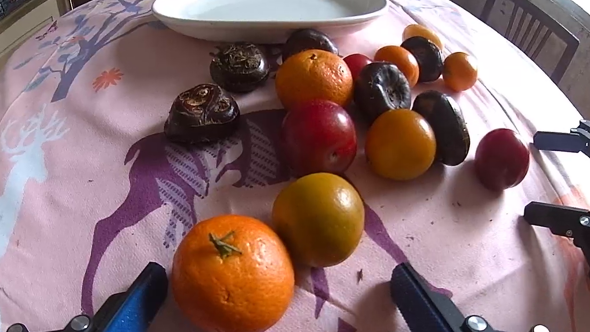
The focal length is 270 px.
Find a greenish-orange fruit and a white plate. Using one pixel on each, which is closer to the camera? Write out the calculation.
Greenish-orange fruit: pixel (318, 219), depth ≈ 9.6 cm
White plate: pixel (269, 5), depth ≈ 26.4 cm
Depths: 9.6 < 26.4
Closer: greenish-orange fruit
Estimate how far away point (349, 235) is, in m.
0.10
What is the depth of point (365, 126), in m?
0.16
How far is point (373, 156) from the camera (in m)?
0.13
